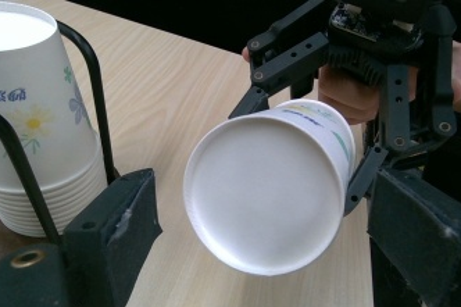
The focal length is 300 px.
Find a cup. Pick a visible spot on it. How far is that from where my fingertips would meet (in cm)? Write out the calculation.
Where the fingertips would meet: pixel (260, 186), depth ~ 11.4 cm
Cup: pixel (270, 167), depth ~ 9.7 cm
Ahead = object depth - fingertip depth = 9.7 - 11.4 = -1.7 cm
Right of the fingertips ~ 0.2 cm
Down from the fingertips ~ -0.7 cm
Straight-line distance = sqrt(ahead**2 + right**2 + down**2) = sqrt((-1.7)**2 + 0.2**2 + (-0.7)**2) = 1.8 cm
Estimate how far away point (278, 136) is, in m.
0.10
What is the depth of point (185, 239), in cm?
24.1
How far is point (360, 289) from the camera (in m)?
0.24
